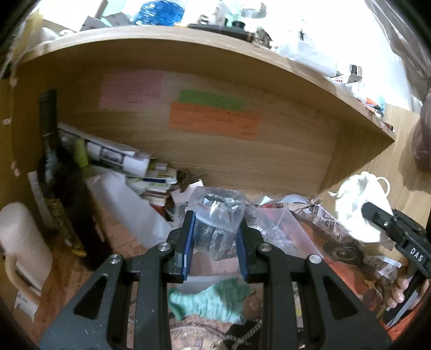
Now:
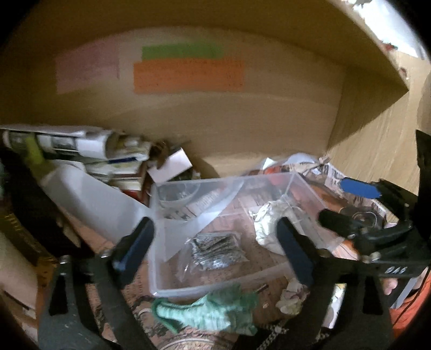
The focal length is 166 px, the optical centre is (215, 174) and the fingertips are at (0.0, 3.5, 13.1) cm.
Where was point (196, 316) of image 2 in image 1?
[201, 301]
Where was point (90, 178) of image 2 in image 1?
[128, 189]
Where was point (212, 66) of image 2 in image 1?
[234, 117]
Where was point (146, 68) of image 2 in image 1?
[182, 108]
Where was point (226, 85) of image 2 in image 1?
[243, 133]
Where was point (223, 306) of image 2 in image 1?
[224, 293]
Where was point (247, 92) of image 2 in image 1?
[258, 141]
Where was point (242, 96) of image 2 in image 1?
[254, 144]
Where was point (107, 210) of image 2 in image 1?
[135, 216]
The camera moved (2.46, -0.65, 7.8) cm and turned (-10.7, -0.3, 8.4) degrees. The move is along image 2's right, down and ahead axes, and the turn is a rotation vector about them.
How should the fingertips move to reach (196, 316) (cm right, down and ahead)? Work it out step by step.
In image 1: (201, 301)
Lens distortion: too large to triangulate
Estimated depth ≈ 11.3 cm
Right of the camera ≈ -1.8 cm
Down from the camera ≈ 13.4 cm
From the fingertips = (right, down, depth) - fingertips = (-1.8, 13.4, 11.3) - (0.0, 3.5, 13.1) = (-1.8, 9.9, -1.8) cm
Is that point where the fingertips would close? no
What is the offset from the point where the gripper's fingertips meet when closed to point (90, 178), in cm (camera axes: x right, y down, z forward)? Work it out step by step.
In image 1: (128, 189)
Lens distortion: too large to triangulate
Estimated depth ≈ 17.6 cm
Right of the camera ≈ -16.8 cm
Down from the camera ≈ 0.5 cm
From the fingertips = (right, down, depth) - fingertips = (-16.8, 0.5, 17.6) - (0.0, 3.5, 13.1) = (-16.8, -3.0, 4.5) cm
Is that point where the fingertips would close? no
